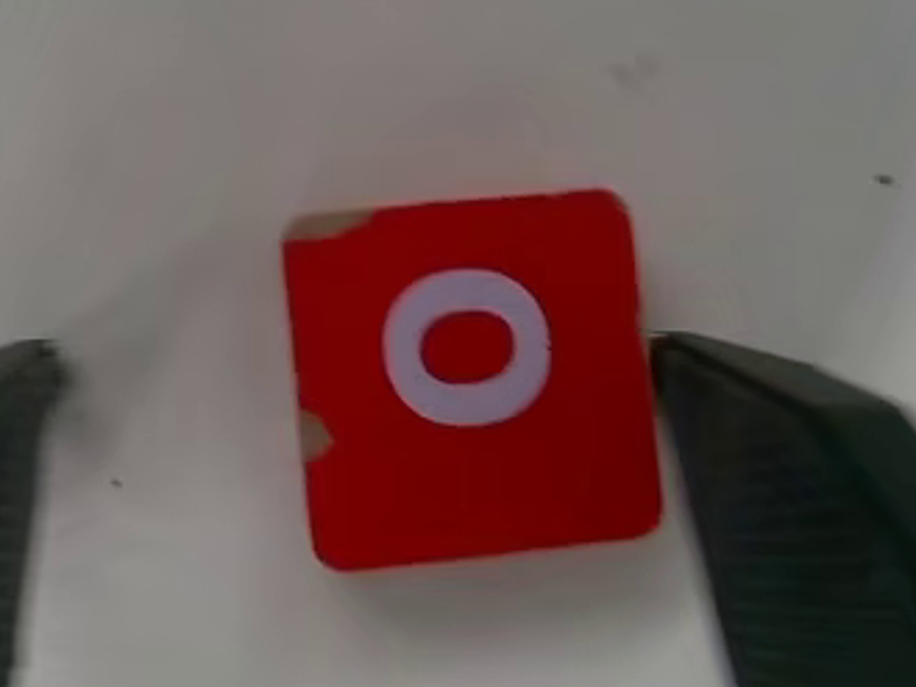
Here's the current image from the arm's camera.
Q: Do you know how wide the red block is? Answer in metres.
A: 0.031 m
